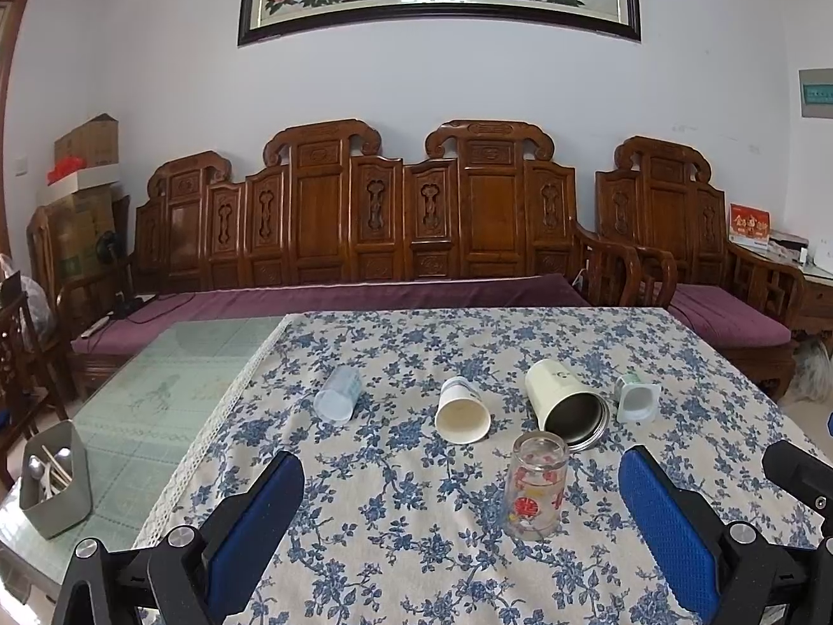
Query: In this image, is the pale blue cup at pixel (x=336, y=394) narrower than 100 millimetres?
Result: Yes.
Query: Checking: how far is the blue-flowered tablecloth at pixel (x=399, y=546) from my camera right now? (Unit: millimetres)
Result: 359 millimetres, roughly.
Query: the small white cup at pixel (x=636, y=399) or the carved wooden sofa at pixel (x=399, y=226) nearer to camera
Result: The nearer one is the small white cup.
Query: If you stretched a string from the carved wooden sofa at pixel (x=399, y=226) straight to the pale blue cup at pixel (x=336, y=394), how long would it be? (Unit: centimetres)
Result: 113.0 centimetres or so.
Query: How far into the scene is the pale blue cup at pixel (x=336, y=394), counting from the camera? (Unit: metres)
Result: The camera is 0.526 metres from the pale blue cup at pixel (x=336, y=394).
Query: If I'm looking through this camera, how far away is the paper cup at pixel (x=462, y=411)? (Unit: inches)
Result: I'd estimate 19.7 inches.
